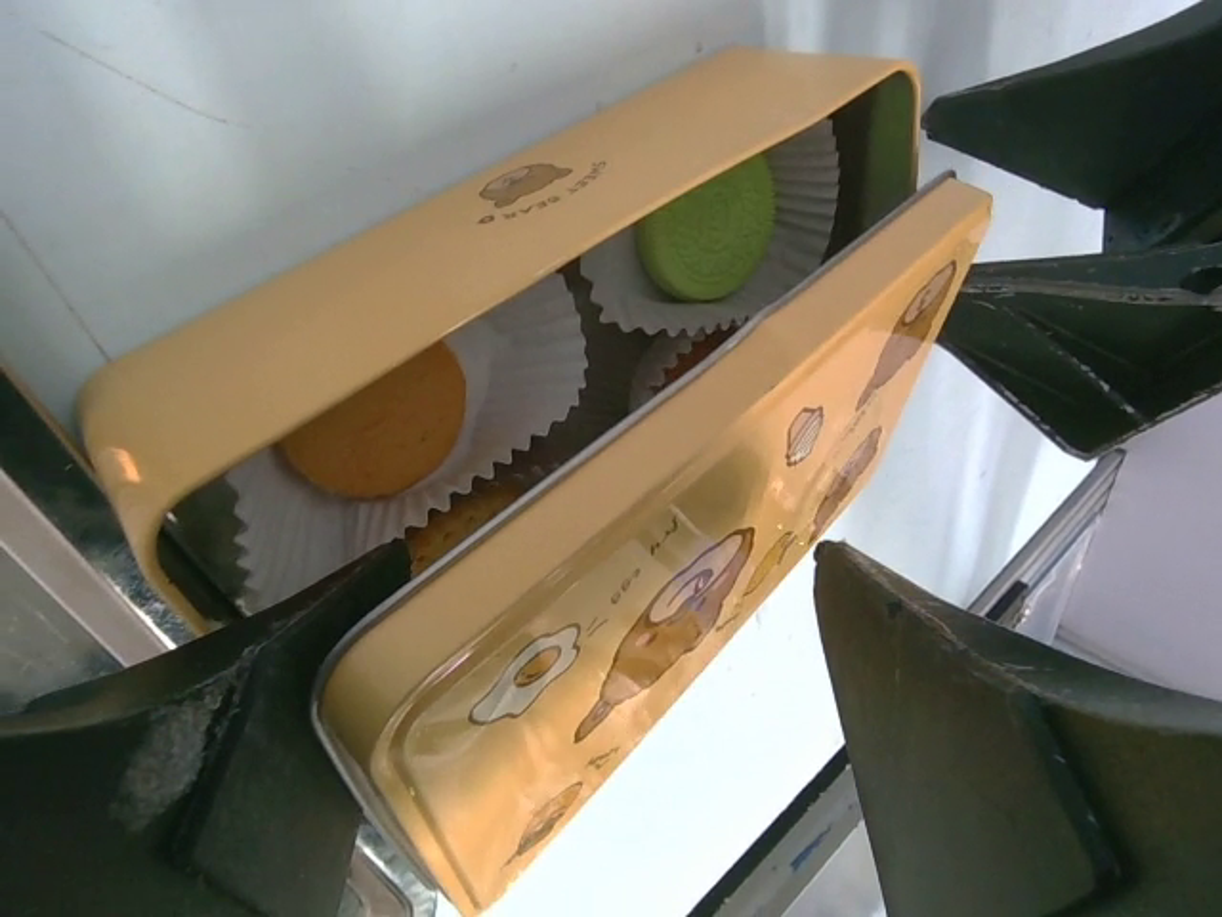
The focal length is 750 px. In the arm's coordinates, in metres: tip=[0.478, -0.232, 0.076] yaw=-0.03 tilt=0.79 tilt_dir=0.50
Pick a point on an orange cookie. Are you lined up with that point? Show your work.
Orange cookie: pixel (392, 434)
Where the gripper would land if lowered straight down: (464, 447)
Error right in the picture ≈ -0.017 m
Error up in the picture ≈ 0.009 m
Picture right, in the arm's axes = (cos(yaw), sin(yaw)) = (cos(-0.03), sin(-0.03)) = (1.000, -0.030)
Picture up, in the arm's axes = (-sin(yaw), cos(yaw)) = (0.030, 1.000)
Move = error right × picture right + error up × picture up = -0.017 × (1.000, -0.030) + 0.009 × (0.030, 1.000) = (-0.017, 0.010) m
Goal = tip + move = (0.478, -0.232) + (-0.017, 0.010) = (0.461, -0.222) m
Length of the move = √((-0.017)² + 0.010²) = 0.01972 m
Lined up (within 0.02 m)? 0.01972 < 0.02, so yes
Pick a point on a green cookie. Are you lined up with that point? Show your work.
Green cookie: pixel (701, 247)
Where the gripper would land if lowered straight down: (464, 447)
Error right in the picture ≈ 0.078 m
Error up in the picture ≈ 0.037 m
Picture right, in the arm's axes = (cos(yaw), sin(yaw)) = (cos(-0.03), sin(-0.03)) = (1.000, -0.030)
Picture up, in the arm's axes = (-sin(yaw), cos(yaw)) = (0.030, 1.000)
Move = error right × picture right + error up × picture up = 0.078 × (1.000, -0.030) + 0.037 × (0.030, 1.000) = (0.079, 0.035) m
Goal = tip + move = (0.478, -0.232) + (0.079, 0.035) = (0.557, -0.197) m
Length of the move = √(0.079² + 0.035²) = 0.086 m
Lined up (within 0.02 m)? 0.086 ≥ 0.02, so no
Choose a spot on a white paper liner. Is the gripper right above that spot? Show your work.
White paper liner: pixel (804, 163)
Where the gripper would land if lowered straight down: (464, 447)
Error right in the picture ≈ 0.108 m
Error up in the picture ≈ 0.057 m
Picture right, in the arm's axes = (cos(yaw), sin(yaw)) = (cos(-0.03), sin(-0.03)) = (1.000, -0.030)
Picture up, in the arm's axes = (-sin(yaw), cos(yaw)) = (0.030, 1.000)
Move = error right × picture right + error up × picture up = 0.108 × (1.000, -0.030) + 0.057 × (0.030, 1.000) = (0.110, 0.054) m
Goal = tip + move = (0.478, -0.232) + (0.110, 0.054) = (0.588, -0.178) m
Length of the move = √(0.110² + 0.054²) = 0.123 m
Lined up (within 0.02 m)? 0.123 ≥ 0.02, so no
